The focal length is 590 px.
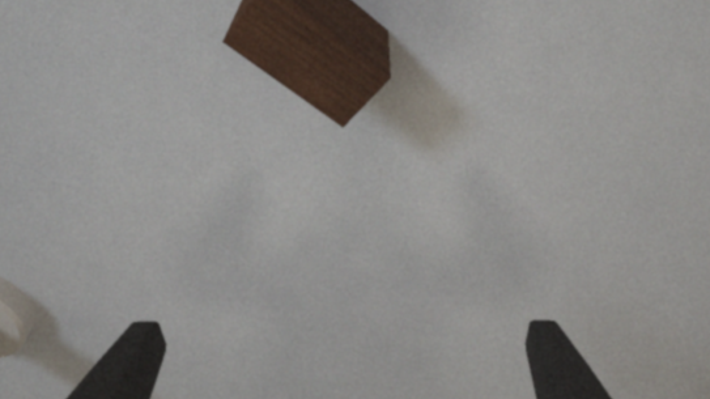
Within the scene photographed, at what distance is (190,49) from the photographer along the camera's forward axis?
32.4 cm

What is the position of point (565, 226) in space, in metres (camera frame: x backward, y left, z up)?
(-0.397, -0.142, -0.019)

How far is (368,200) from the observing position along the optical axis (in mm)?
387

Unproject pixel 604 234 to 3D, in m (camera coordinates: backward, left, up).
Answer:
(-0.401, -0.171, -0.024)

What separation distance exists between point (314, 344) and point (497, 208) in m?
0.194

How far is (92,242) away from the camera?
41.7 cm

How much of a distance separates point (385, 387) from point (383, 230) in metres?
0.185

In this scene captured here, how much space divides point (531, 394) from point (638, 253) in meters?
0.180

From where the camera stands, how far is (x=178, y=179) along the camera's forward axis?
1.247 feet

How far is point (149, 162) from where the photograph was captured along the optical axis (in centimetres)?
37.2

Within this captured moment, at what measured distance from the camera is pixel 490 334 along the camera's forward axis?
47.0cm

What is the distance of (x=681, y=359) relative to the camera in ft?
1.594

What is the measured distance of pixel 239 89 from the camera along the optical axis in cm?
33.9
